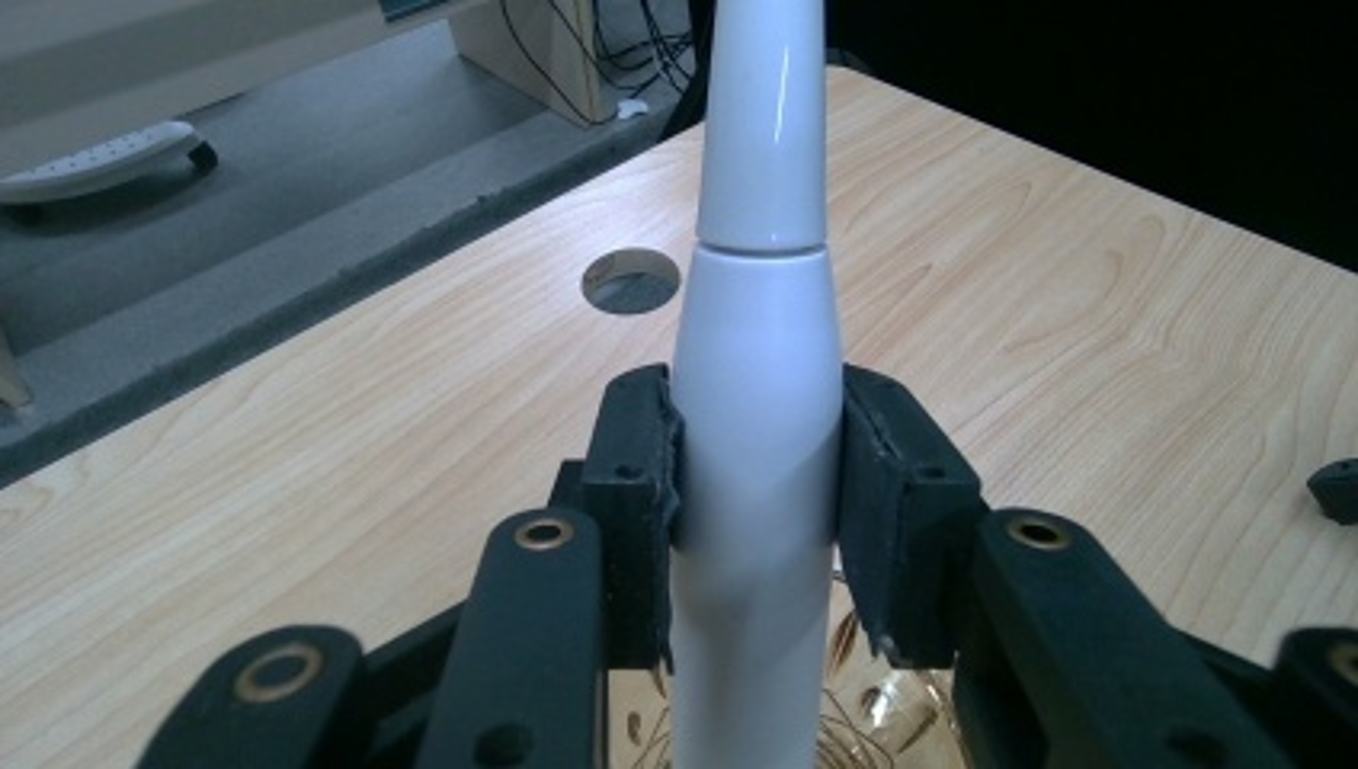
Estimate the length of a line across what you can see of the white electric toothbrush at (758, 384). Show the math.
Actual span: about 2.2 cm
Edges: (674, 384), (840, 384)
Span in pixels = 840 - 674 = 166 px
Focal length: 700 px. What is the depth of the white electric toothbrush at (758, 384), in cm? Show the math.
Depth = focal length * actual span / span in pixels = 700 * 2.2 / 166 = 9.3 cm
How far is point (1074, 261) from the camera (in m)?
0.345
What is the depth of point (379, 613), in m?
0.243
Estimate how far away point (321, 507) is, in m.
0.272
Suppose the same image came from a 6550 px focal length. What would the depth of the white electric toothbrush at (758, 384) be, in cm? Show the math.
Depth = focal length * actual span / span in pixels = 6550 * 2.2 / 166 = 86.8 cm
